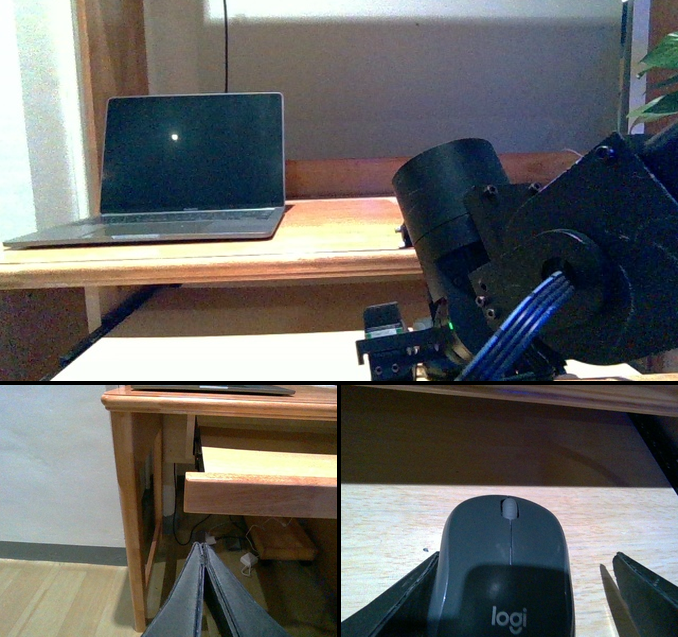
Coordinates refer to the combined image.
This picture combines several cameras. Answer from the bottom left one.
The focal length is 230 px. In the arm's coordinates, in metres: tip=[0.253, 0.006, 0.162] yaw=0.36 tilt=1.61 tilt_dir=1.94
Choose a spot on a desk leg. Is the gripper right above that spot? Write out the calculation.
Desk leg: pixel (128, 517)
Where the gripper would land: (191, 634)
Gap right in the picture ≈ -0.115 m
Gap up in the picture ≈ 0.359 m
Picture right, in the arm's axes = (cos(yaw), sin(yaw)) = (cos(0.36), sin(0.36)) = (0.936, 0.352)
Picture up, in the arm's axes = (-sin(yaw), cos(yaw)) = (-0.352, 0.936)
Move = gap right · picture right + gap up · picture up = -0.115 · (0.936, 0.352) + 0.359 · (-0.352, 0.936) = (-0.234, 0.296) m
New position = tip + move = (0.253, 0.006) + (-0.234, 0.296) = (0.019, 0.302) m
Length of the move = √((-0.234)² + 0.296²) = 0.377 m
Lined up (within 0.02 m)? 0.377 ≥ 0.02, so no
